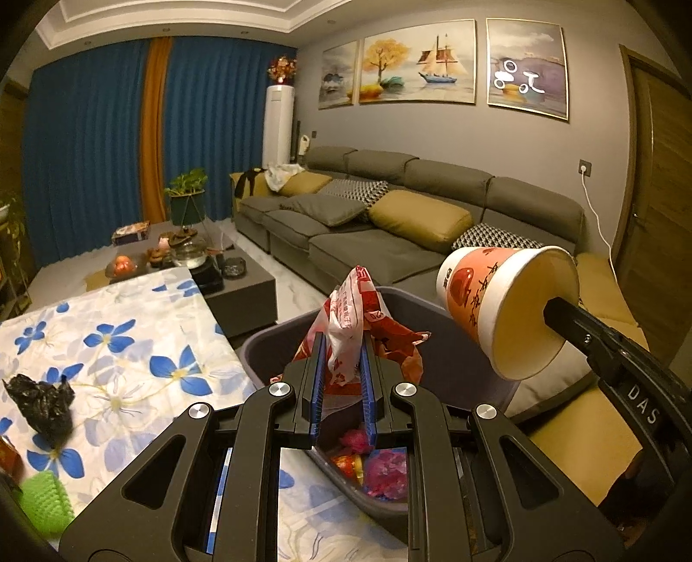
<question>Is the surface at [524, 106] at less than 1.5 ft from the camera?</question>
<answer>No.</answer>
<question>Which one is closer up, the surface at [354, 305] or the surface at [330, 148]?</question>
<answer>The surface at [354, 305].</answer>
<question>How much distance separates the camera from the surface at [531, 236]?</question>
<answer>Approx. 4.1 ft.</answer>
